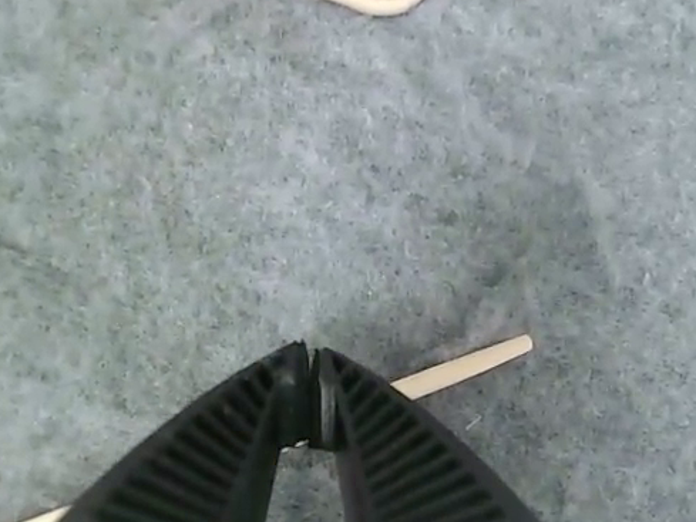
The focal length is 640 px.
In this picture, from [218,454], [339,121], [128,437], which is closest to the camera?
[218,454]

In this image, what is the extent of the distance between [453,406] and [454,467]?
0.218 ft

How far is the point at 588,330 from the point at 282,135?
9.6cm

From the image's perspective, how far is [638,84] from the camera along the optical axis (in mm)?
196

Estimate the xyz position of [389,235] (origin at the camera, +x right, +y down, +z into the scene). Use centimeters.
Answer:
(1.1, -0.7, 16.8)

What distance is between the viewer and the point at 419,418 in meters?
0.11

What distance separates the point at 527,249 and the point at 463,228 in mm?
19

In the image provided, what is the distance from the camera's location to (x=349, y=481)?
0.322 feet

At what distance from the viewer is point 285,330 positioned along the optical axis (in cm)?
15.6

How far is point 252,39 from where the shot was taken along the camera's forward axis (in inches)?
6.73

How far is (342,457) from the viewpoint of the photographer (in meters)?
0.11

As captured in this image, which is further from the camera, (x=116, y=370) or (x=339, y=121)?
(x=339, y=121)

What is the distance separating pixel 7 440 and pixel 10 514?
1.5cm

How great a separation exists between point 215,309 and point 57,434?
4.3 centimetres

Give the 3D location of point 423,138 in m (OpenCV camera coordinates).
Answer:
(0.021, -0.033, 0.176)

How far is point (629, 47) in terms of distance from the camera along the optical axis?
19.8 centimetres

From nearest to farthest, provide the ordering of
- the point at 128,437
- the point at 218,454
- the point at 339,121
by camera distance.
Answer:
the point at 218,454 → the point at 128,437 → the point at 339,121

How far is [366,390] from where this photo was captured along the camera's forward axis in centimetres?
11.8

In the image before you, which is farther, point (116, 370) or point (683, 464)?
point (683, 464)

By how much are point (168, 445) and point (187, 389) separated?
50 mm

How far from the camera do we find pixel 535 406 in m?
0.17

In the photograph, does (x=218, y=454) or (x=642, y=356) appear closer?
(x=218, y=454)

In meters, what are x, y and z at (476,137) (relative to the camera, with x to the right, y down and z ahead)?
(0.036, -0.034, 0.180)
